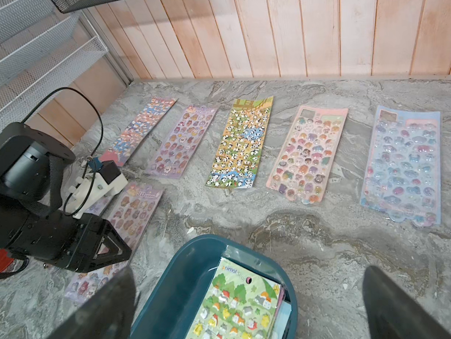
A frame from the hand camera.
### please estimate depth for the storage box at (175, 278)
31.1 cm

### If I wanted my jaws lined up with the storage box at (175, 278), how far would I slide sideways?
9.6 cm to the left

